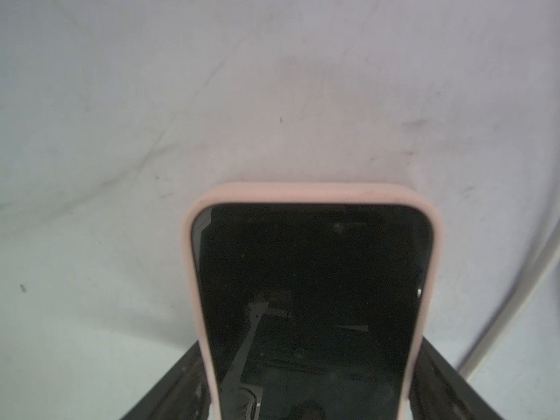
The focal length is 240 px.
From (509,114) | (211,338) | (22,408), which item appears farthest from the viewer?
(22,408)

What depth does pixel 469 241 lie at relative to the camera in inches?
2.77

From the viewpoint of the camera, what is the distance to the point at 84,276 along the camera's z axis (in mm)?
87

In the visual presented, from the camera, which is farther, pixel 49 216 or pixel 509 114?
pixel 49 216

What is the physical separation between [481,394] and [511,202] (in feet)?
0.277

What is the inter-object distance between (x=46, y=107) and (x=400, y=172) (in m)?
0.096

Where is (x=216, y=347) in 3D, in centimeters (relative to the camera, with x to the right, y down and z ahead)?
(-2.0, 4.2, 7.8)

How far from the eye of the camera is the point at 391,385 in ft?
0.255

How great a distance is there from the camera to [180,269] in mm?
83

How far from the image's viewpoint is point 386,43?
0.177 ft

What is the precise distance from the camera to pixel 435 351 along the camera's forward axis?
2.93 inches

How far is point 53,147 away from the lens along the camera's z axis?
7.1 cm

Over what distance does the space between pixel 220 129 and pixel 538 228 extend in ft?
0.326

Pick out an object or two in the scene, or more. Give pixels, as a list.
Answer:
- case (309, 195)

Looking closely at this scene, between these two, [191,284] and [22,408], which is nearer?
[191,284]

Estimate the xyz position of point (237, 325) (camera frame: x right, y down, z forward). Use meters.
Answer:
(-0.013, 0.034, 0.076)

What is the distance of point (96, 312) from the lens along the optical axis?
0.302 ft

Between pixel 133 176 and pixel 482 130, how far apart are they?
0.319 ft
